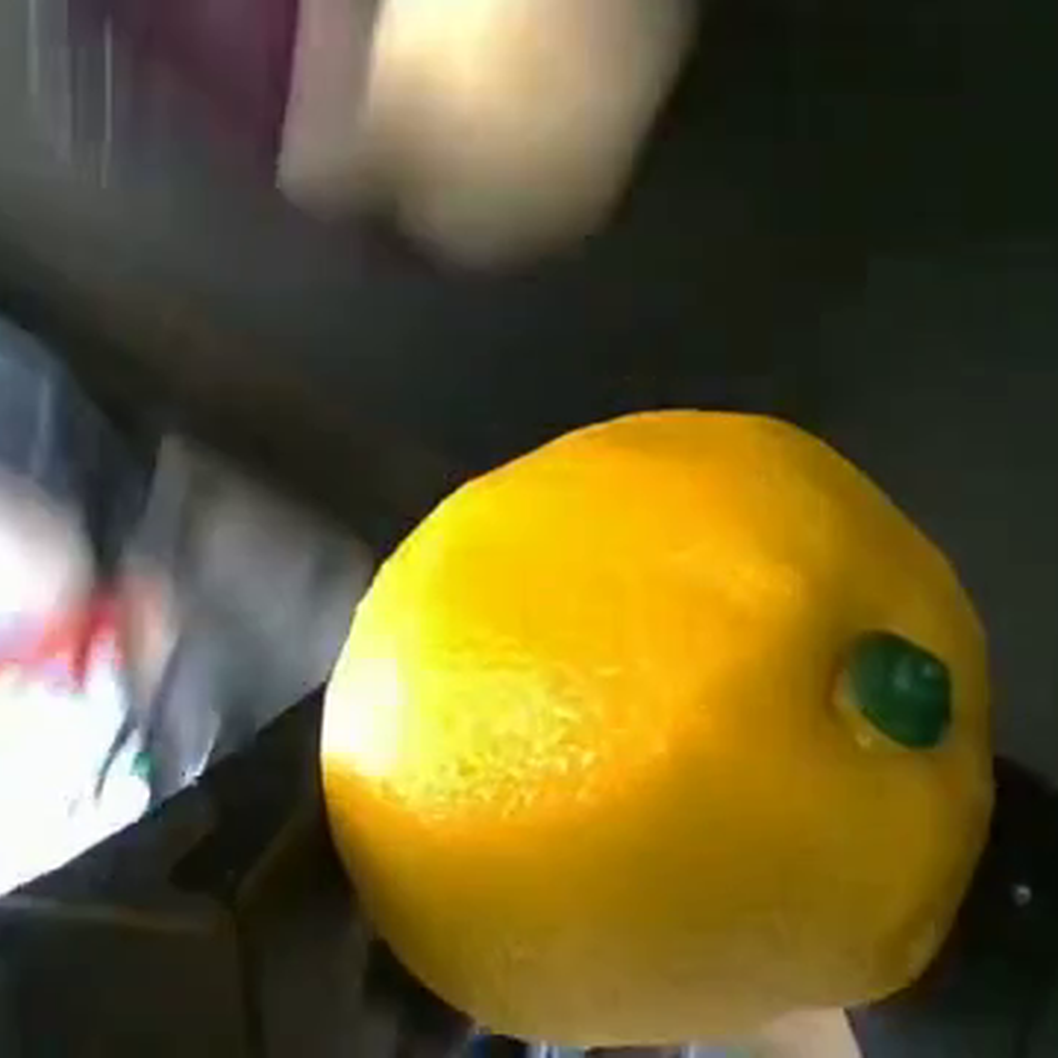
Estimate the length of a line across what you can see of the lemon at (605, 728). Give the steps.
Physical size ≈ 5.0 cm
Edges: (324, 735), (991, 720)
Size in pixels = √((991 − 324)² + (735 − 720)²) = 667 px
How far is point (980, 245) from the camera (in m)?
0.106
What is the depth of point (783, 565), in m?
0.066
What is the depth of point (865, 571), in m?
0.068
